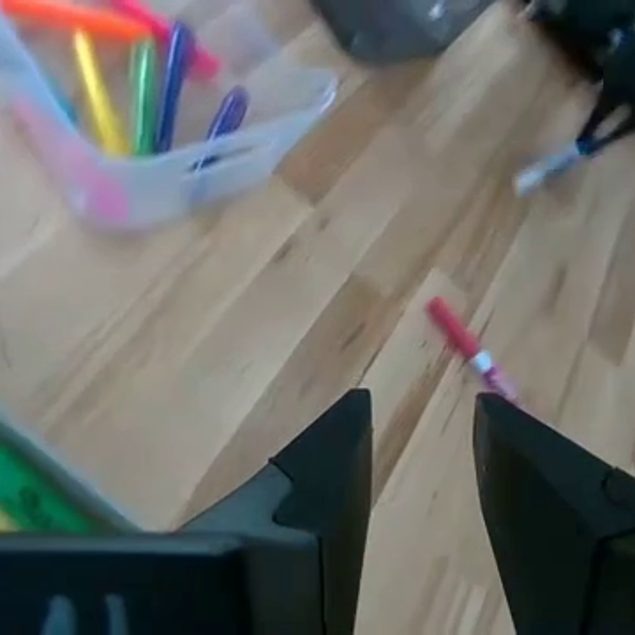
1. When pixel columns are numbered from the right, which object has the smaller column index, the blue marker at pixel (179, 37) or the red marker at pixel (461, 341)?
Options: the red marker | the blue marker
the red marker
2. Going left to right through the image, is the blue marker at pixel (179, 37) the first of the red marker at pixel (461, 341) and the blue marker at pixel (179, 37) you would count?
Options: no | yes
yes
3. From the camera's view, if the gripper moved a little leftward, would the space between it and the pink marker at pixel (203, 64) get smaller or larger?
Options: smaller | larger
smaller
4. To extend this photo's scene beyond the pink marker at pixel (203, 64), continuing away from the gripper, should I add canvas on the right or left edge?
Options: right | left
left
